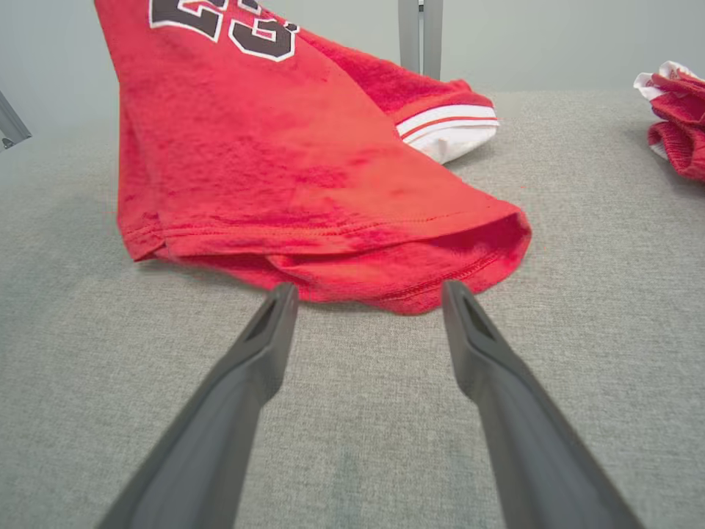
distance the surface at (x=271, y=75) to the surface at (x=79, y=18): 31.0 in
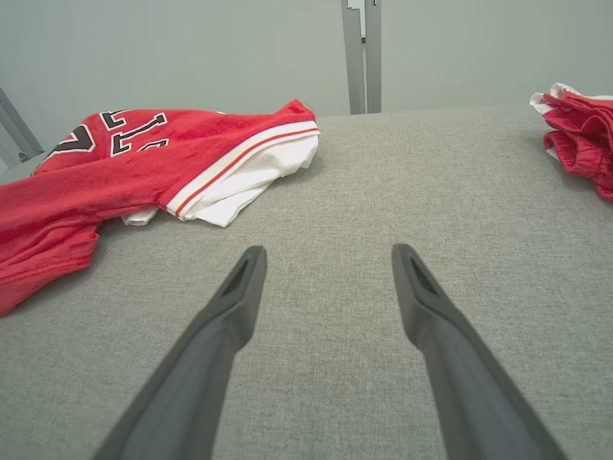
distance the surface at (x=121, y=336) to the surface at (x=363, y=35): 27.3 in
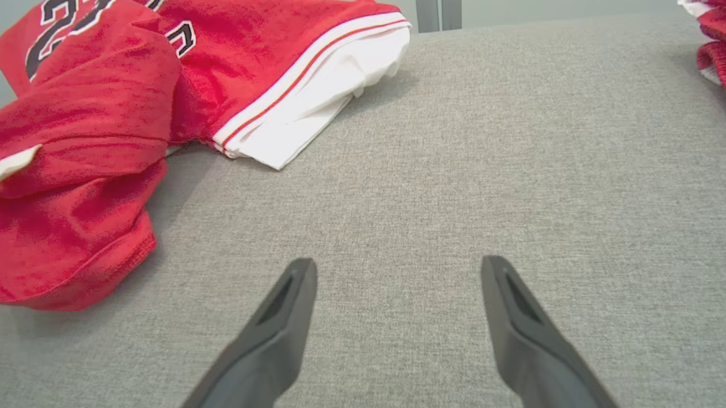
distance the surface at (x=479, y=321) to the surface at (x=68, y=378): 7.8 in
